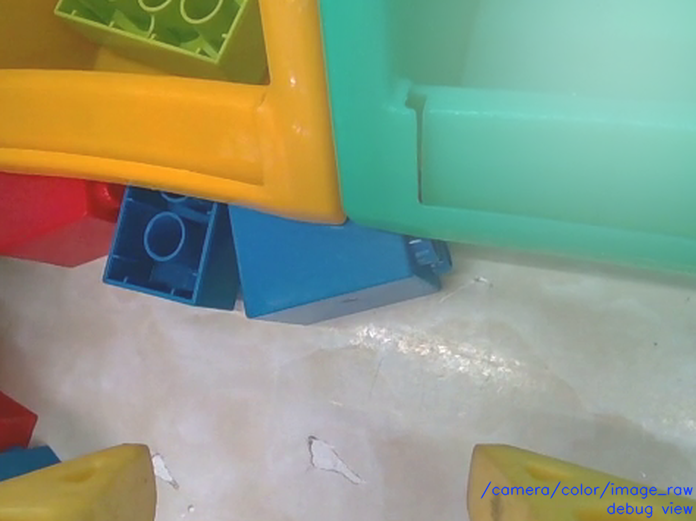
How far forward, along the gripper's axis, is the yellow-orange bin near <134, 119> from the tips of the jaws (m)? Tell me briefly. 0.06 m.
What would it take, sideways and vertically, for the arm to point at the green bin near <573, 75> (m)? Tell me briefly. It needs 0.06 m to the right and 0.05 m up.
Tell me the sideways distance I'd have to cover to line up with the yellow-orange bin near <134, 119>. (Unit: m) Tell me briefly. 0.04 m to the left.
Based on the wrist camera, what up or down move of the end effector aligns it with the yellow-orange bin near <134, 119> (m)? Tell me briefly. Should be 0.04 m up.
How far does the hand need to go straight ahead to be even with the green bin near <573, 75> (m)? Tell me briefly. Something like 0.07 m.
